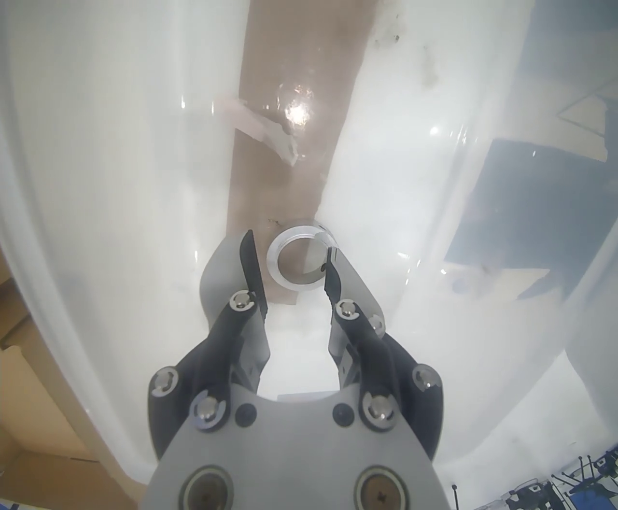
Could you figure out which of the spot at x=446, y=309 and the spot at x=490, y=57 is farther away?
=> The spot at x=446, y=309.
Need depth of the spot at x=53, y=332 from the camera.
=> About 18.2 cm.
What is the depth value of the spot at x=337, y=186?
=> About 14.9 cm.
the depth at the spot at x=278, y=273?
=> About 16.1 cm.
Say the depth of the spot at x=532, y=189.
=> About 15.8 cm.
depth from camera for the spot at x=115, y=212
=> About 14.6 cm.
